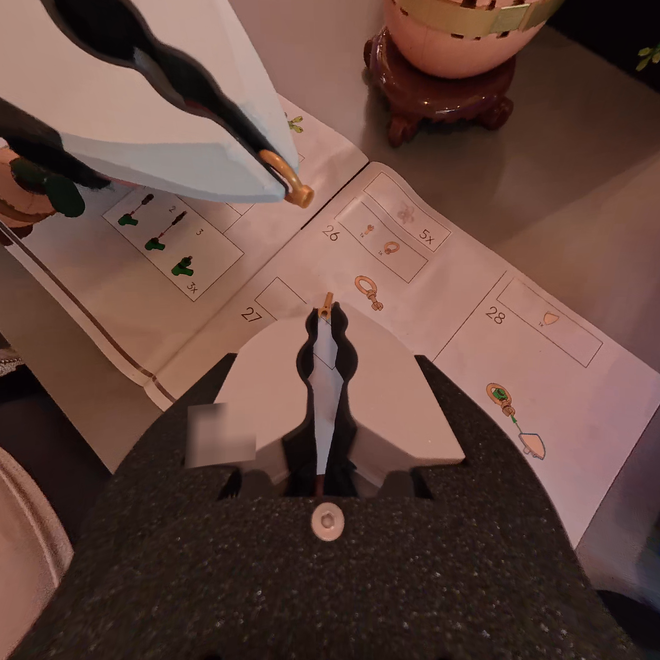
(1) Quick one: depth of point column 343, row 176?
A: 23.5 centimetres
B: 34.1 centimetres
C: 16.2 centimetres
Solution: C: 16.2 centimetres
(2) Say the depth of point column 495, row 627.
A: 7.0 centimetres
B: 3.9 centimetres
Solution: B: 3.9 centimetres
(3) Find the depth of point column 542, row 164.
A: 16.4 centimetres
B: 27.1 centimetres
Solution: A: 16.4 centimetres
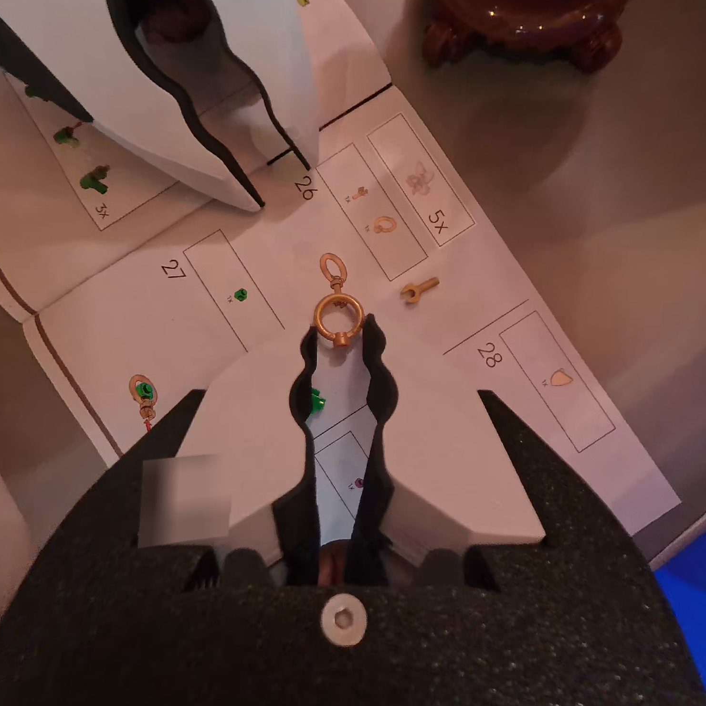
(4) Quick one: depth of point column 600, row 127?
A: 11.0 centimetres
B: 15.5 centimetres
Solution: B: 15.5 centimetres
(5) Say the depth of point column 694, row 451.
A: 4.9 centimetres
B: 14.9 centimetres
C: 8.6 centimetres
Solution: B: 14.9 centimetres
(6) Find the depth of point column 422, row 295.
A: 8.7 centimetres
B: 15.2 centimetres
Solution: B: 15.2 centimetres
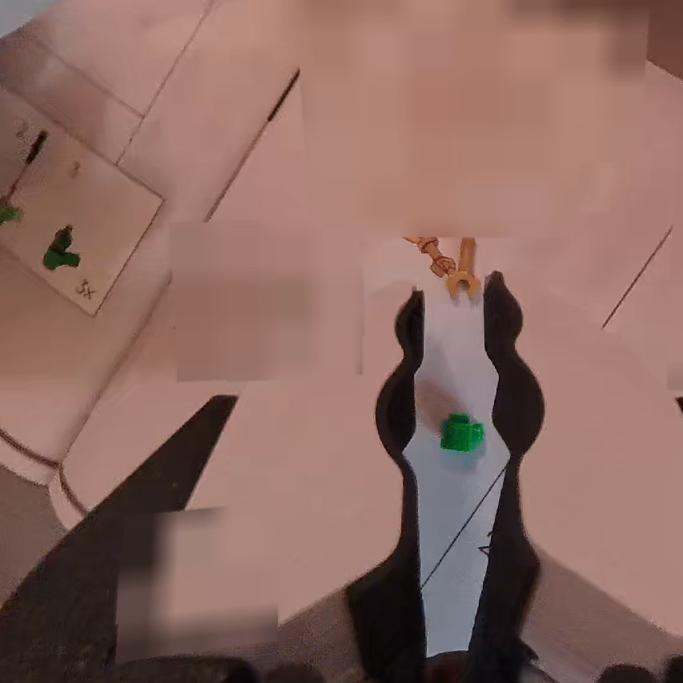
(7) Quick one: depth of point column 442, row 563?
A: 15.4 centimetres
B: 22.0 centimetres
Solution: A: 15.4 centimetres
(8) Say the depth of point column 186, row 76.
A: 9.0 centimetres
B: 18.3 centimetres
Solution: B: 18.3 centimetres
(9) Find the depth of point column 622, row 460.
A: 7.7 centimetres
B: 4.8 centimetres
Solution: A: 7.7 centimetres
